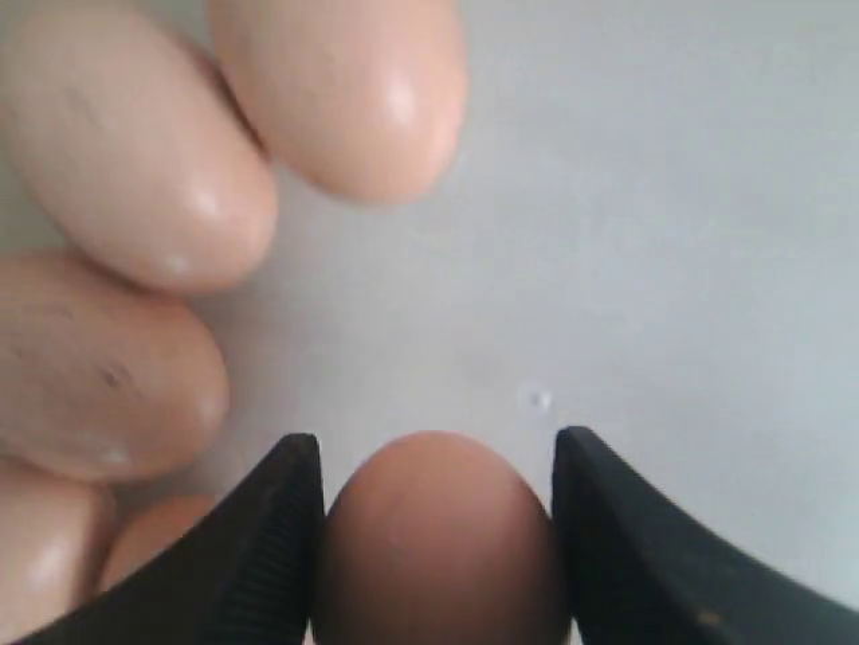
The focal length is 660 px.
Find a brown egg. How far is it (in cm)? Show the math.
Location: (439, 554)
Opposite edges: (324, 538), (553, 538)
Size in pixels = 553 - 324 = 229 px
Real size ~ 3.5 cm
Distance = focal length * real size / size in pixels = 660 * 3.5 / 229 = 10.1 cm
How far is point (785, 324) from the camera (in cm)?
15.8
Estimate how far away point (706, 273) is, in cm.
15.8
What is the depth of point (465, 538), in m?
0.094
